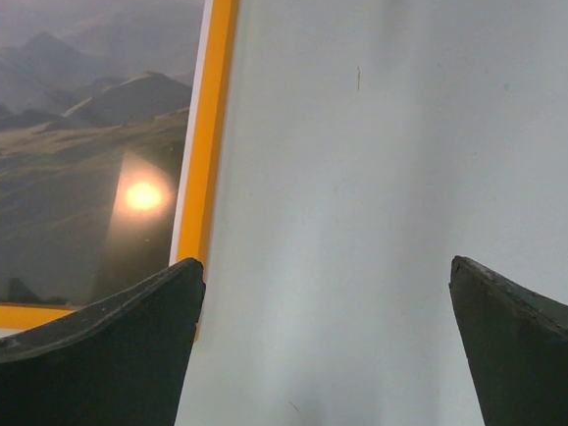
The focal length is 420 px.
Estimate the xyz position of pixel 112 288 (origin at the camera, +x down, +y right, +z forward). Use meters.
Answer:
(0.070, -0.159, 0.411)

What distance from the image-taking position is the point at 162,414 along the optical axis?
0.115 m

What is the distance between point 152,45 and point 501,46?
0.359 metres

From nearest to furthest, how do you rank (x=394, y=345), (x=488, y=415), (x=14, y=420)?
(x=14, y=420)
(x=488, y=415)
(x=394, y=345)

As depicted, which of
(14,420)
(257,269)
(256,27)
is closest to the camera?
(14,420)

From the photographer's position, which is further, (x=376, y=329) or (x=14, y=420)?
(x=376, y=329)

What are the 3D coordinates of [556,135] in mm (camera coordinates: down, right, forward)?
(-69, 244, 353)

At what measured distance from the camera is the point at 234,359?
37.4cm

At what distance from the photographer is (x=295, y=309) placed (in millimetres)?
371

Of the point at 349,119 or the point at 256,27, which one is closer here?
the point at 349,119

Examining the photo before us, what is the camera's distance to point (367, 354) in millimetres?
349

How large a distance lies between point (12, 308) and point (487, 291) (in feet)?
1.488

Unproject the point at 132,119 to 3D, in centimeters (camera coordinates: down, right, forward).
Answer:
(-9.6, -15.4, 45.1)

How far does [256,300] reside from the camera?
0.381 meters

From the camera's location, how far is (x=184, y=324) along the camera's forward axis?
133 mm

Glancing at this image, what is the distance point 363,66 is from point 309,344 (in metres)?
0.268

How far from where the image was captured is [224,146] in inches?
16.72

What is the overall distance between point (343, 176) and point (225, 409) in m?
0.230

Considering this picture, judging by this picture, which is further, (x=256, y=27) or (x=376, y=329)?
(x=256, y=27)

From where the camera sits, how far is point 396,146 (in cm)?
38.4

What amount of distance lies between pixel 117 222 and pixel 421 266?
0.953 ft

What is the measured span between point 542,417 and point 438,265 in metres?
0.283

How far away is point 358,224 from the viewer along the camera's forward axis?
1.234 feet
